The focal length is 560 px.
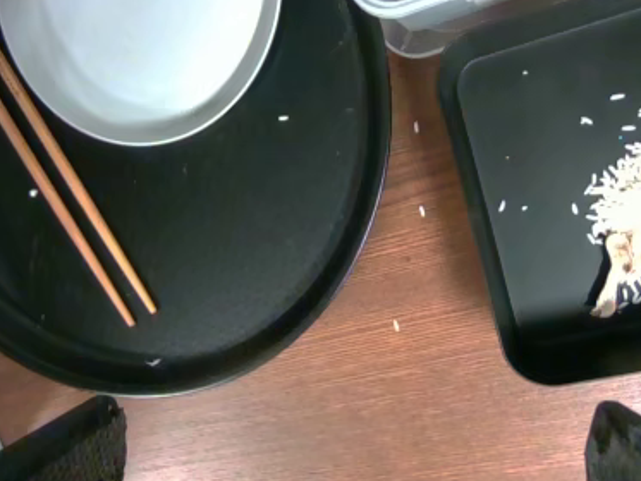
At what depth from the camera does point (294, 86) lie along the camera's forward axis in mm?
328

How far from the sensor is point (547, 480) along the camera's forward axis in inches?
13.24

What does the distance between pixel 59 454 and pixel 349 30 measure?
0.927 feet

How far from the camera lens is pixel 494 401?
0.336 metres

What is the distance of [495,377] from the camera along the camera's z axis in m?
0.332

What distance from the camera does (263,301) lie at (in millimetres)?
361

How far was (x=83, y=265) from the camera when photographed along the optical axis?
393mm

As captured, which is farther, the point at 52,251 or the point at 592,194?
the point at 52,251

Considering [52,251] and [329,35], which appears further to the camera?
[52,251]

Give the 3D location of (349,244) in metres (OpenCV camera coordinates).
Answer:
(0.018, 0.002, 0.329)

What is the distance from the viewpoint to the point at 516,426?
0.335 metres

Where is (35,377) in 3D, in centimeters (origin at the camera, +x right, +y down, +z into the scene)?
(-21.1, 10.1, 42.8)

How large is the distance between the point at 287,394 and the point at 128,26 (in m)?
0.255

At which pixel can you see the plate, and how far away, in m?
[134, 11], 0.346 m

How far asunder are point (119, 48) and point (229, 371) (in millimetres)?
215

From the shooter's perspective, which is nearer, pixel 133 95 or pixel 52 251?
pixel 133 95

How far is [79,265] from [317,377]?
0.181 metres

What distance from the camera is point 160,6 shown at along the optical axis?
341 millimetres
